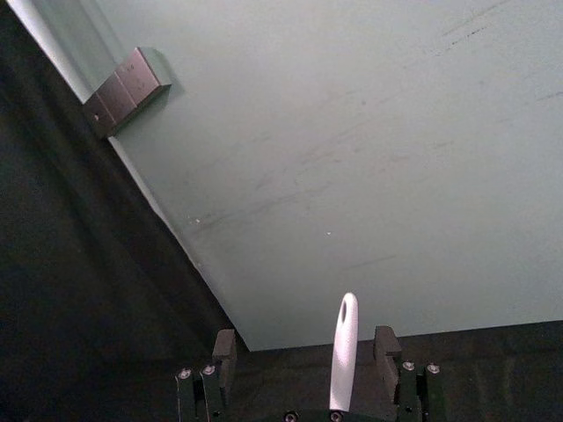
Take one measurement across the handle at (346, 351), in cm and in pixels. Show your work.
Actual size ≈ 1.1 cm
Opposite edges: (334, 350), (355, 352)
Apparent size = √((355 - 334)² + (352 - 350)²) = 21 px
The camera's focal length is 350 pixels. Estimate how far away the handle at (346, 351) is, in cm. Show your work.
Depth = focal length × actual size / apparent size = 350 × 1.1 / 21 = 18.3 cm
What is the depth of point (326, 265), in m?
0.787
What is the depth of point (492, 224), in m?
0.602
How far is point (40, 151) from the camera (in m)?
0.814
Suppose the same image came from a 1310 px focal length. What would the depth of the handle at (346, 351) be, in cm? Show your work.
Depth = focal length × actual size / apparent size = 1310 × 1.1 / 21 = 68.6 cm
